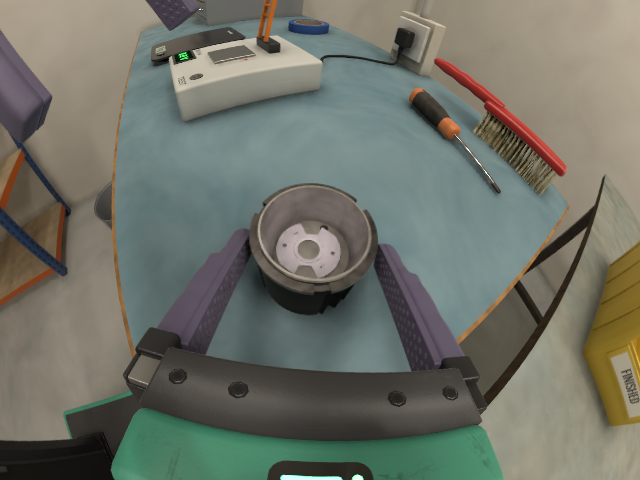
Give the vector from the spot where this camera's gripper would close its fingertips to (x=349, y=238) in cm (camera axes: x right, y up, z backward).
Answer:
(2.3, 0.6, -0.2)

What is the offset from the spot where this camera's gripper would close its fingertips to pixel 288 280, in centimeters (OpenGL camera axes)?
(-1.2, -1.5, 3.9)

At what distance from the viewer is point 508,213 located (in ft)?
0.841

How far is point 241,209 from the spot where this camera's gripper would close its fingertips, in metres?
0.086

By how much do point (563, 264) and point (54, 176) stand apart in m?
2.803

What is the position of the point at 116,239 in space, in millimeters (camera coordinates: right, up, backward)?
(-184, 0, -185)

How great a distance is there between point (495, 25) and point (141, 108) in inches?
61.08

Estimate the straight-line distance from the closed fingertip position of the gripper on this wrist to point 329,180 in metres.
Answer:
0.099

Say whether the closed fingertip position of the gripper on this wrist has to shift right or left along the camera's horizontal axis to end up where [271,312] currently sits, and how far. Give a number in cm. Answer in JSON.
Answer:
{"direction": "left", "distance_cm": 3.0}

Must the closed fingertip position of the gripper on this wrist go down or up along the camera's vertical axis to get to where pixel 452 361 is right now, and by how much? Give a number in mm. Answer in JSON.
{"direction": "down", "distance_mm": 36}

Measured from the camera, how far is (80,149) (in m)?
0.861

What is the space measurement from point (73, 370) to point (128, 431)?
1.272 m

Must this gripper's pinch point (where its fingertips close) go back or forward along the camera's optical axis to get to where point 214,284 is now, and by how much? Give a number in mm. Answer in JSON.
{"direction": "back", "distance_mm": 65}

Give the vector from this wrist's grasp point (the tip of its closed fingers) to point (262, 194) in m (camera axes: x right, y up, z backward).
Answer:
(-0.048, 0.046, -0.059)

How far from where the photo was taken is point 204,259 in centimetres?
18.8

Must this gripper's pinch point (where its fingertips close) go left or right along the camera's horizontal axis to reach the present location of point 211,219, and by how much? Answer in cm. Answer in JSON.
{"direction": "left", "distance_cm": 8.8}

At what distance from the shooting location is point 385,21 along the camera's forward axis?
3.781ft

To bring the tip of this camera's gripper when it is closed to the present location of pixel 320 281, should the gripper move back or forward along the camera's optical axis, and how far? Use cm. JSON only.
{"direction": "back", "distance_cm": 4.0}

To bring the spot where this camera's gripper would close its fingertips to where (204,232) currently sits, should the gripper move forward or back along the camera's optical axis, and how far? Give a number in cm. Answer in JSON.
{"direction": "forward", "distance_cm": 3.2}

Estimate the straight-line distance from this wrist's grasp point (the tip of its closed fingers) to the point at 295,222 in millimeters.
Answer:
24
